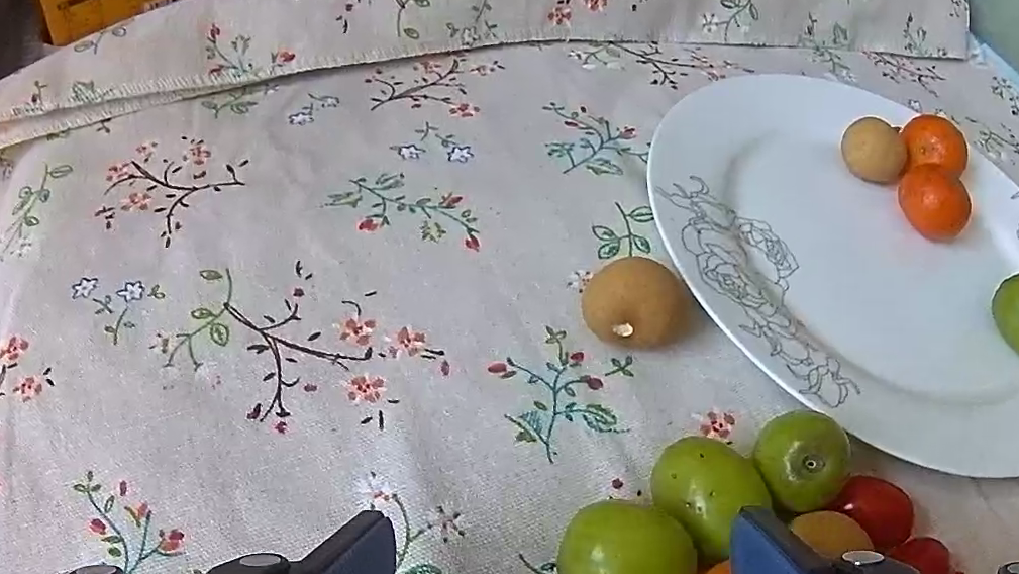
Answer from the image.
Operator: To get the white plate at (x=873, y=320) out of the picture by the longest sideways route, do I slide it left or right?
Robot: left
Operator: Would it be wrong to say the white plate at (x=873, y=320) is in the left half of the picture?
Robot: yes
